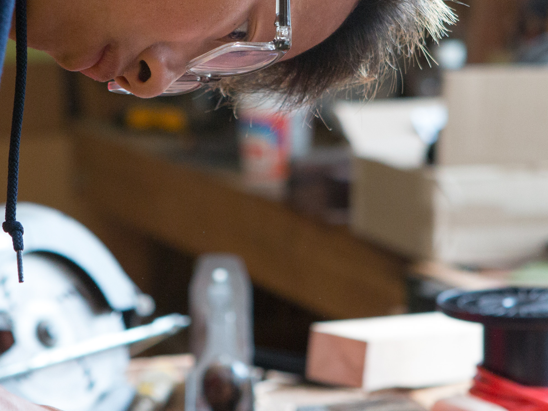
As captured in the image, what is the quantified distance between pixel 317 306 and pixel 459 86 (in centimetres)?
87

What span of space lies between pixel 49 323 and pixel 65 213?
9.98ft

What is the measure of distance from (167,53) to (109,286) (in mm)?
650

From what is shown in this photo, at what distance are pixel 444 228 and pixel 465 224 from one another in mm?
42

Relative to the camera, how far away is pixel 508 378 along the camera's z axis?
3.91 ft

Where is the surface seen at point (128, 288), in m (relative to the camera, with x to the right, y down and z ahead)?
(-0.18, 0.11, 1.44)

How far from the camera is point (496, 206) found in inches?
85.7

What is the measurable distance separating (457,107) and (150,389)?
0.90m

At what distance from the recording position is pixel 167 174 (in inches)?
139

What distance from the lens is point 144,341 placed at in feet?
4.60

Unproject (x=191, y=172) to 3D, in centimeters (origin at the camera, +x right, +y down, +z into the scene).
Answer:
(-24, -10, 335)

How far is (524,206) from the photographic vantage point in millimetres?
2195

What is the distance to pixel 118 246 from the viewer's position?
438 centimetres

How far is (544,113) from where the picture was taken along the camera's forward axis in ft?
7.05

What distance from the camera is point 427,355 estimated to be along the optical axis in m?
1.49

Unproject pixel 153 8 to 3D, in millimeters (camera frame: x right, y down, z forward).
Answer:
(-80, -130, 747)

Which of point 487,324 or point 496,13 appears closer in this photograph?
point 487,324

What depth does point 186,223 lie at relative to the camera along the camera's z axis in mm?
3458

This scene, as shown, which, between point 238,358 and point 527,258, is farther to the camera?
point 527,258

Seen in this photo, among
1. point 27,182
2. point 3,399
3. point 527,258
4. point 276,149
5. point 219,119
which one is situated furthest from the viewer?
point 27,182

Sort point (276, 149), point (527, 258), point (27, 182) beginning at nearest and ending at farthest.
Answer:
1. point (527, 258)
2. point (276, 149)
3. point (27, 182)

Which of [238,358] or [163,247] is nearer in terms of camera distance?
[238,358]

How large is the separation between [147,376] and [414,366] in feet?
1.15
